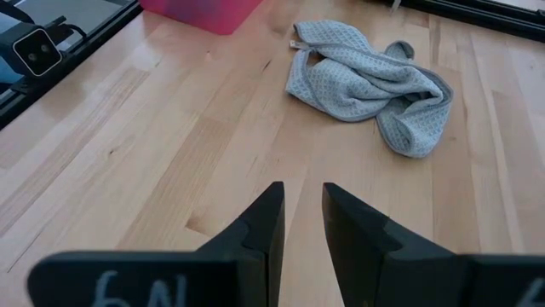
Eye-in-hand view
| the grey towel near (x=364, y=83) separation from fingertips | 29.1 centimetres. |
